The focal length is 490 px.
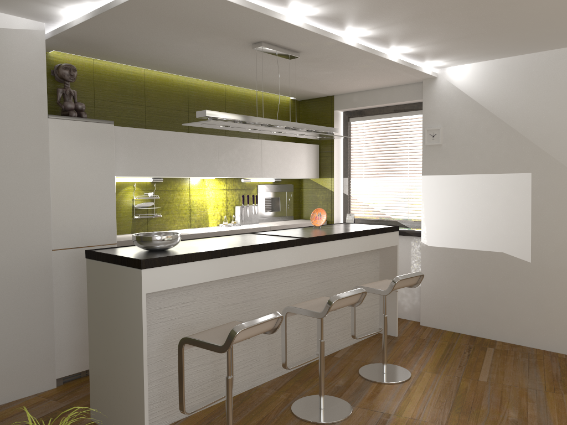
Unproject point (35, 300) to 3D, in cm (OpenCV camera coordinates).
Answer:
(-184, 65, 364)

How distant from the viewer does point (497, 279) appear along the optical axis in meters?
4.83

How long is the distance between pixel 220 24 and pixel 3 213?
79.6 inches

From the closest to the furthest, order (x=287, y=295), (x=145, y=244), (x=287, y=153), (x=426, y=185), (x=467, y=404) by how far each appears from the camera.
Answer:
(x=145, y=244), (x=467, y=404), (x=287, y=295), (x=426, y=185), (x=287, y=153)

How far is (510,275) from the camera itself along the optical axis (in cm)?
474

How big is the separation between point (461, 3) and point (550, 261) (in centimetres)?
256

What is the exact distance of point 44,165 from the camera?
3.65 metres

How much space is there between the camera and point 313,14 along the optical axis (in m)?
3.46

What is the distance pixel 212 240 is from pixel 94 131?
1.33 m

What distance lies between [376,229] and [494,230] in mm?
1220

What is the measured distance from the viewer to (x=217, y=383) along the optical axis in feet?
11.4

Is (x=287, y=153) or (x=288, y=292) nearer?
(x=288, y=292)

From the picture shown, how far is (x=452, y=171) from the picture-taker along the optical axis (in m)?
5.08

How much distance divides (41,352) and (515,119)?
15.0 ft

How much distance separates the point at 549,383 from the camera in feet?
12.5

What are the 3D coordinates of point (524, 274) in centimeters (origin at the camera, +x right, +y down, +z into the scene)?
(229, 59, 466)

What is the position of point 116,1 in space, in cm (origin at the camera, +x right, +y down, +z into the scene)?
(-104, -131, 305)

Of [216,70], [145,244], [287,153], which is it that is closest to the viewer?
[145,244]

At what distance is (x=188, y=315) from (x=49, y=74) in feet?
7.95

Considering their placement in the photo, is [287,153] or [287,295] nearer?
[287,295]

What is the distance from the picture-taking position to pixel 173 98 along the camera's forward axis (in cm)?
505

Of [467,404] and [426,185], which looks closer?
[467,404]

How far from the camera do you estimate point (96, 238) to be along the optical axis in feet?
13.1
